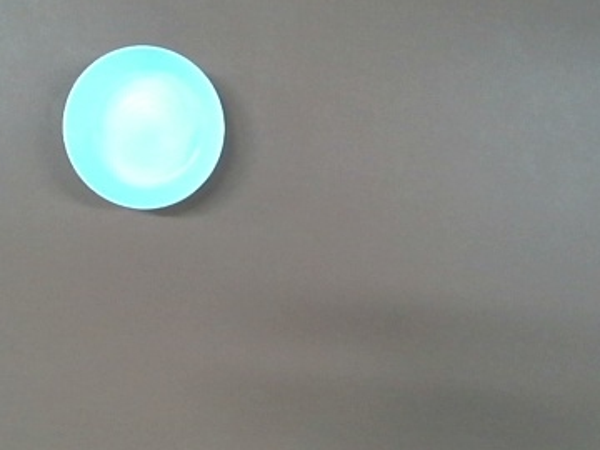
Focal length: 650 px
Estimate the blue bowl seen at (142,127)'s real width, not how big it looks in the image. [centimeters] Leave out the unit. 12.4
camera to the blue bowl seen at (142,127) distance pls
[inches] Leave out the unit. 20.2
